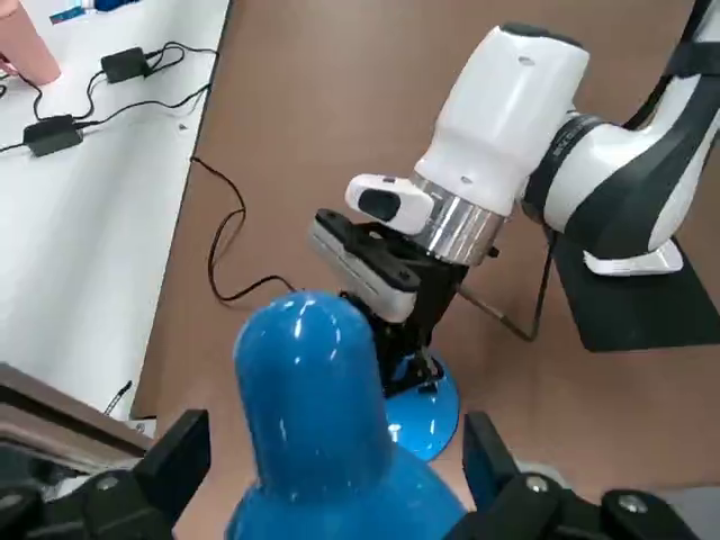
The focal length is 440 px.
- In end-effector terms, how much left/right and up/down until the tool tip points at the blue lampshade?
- 0.0 inches left, 0.8 inches down.
